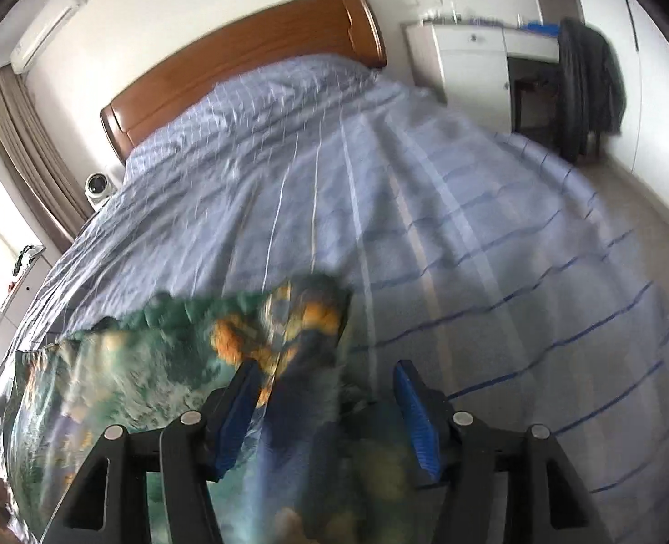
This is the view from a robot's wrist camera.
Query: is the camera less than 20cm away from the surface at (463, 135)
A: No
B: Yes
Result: A: No
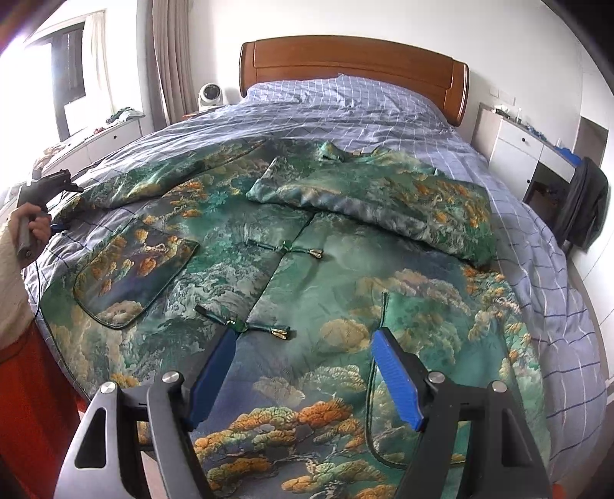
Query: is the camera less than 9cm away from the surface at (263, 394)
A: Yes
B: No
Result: B: No
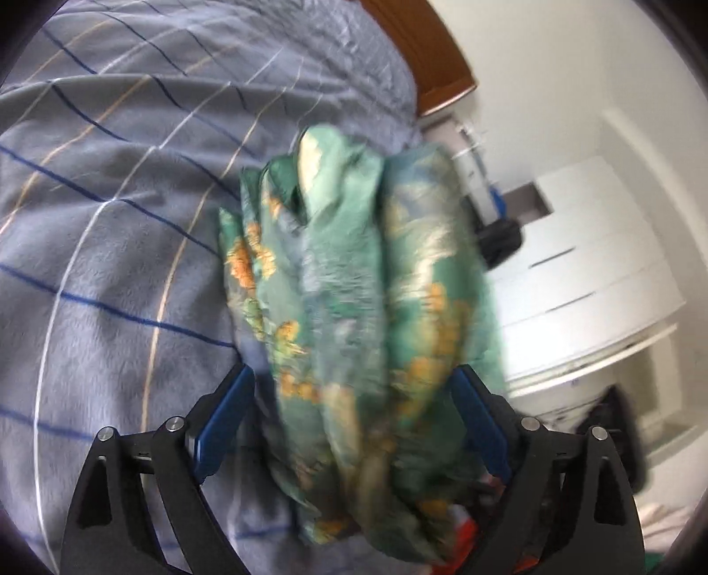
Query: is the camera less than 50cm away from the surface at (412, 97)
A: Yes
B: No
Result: B: No
